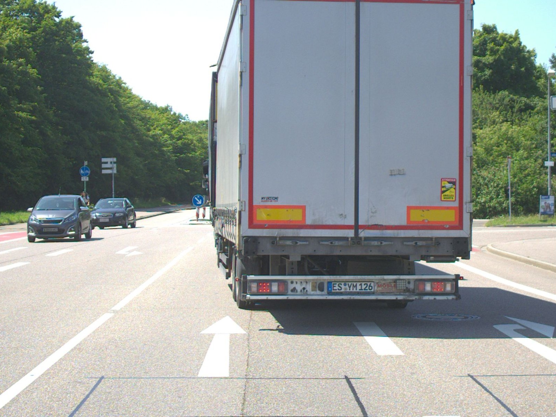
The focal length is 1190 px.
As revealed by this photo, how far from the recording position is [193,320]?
45.9 ft

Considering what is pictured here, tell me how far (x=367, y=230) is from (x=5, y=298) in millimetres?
6558

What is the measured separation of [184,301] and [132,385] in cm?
702

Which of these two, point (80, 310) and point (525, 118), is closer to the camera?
point (80, 310)

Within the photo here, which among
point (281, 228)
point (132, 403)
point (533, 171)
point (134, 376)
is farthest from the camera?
point (533, 171)

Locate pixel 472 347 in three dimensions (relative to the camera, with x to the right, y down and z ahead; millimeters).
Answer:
(1926, 1370, 11846)

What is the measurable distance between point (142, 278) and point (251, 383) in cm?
1143

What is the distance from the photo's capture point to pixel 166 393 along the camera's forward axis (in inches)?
349

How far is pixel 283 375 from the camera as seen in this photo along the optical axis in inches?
387

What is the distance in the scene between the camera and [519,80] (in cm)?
7726

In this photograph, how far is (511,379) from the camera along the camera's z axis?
9.66m

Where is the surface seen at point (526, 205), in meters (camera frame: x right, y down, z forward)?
(12.58, -0.12, 60.40)

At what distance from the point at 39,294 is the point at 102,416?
943 centimetres

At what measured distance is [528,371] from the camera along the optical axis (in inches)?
396

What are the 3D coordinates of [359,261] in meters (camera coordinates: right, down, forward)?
(1.13, 0.74, 16.63)

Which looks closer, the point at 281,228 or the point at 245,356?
the point at 245,356

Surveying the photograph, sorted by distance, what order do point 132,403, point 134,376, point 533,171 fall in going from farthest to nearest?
point 533,171
point 134,376
point 132,403

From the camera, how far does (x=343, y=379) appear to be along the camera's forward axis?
9599 mm

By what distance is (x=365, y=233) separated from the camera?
1245 cm

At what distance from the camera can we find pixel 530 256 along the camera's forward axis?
27.7 m

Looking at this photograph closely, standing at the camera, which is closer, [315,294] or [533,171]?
[315,294]

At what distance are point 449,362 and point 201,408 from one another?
3.01 metres

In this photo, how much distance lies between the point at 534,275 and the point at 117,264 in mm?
8375
